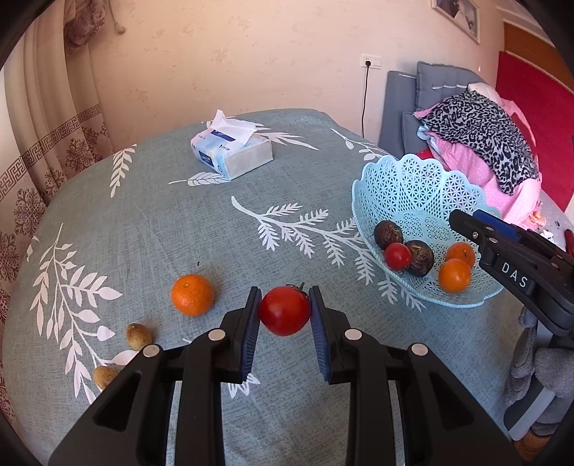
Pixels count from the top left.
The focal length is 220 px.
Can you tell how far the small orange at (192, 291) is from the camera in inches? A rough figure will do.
Measured from the camera, the small orange at (192, 291) is 7 in away.
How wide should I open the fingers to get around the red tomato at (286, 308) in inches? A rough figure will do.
The true width of the red tomato at (286, 308) is 1 in.
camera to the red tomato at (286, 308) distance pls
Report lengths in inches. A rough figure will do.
The red tomato at (286, 308) sits 4 in from the camera.
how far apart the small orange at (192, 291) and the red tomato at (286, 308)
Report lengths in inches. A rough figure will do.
Going straight from the small orange at (192, 291) to the red tomato at (286, 308) covers 4 in.
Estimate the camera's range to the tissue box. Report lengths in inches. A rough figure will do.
The tissue box is at a depth of 12 in.
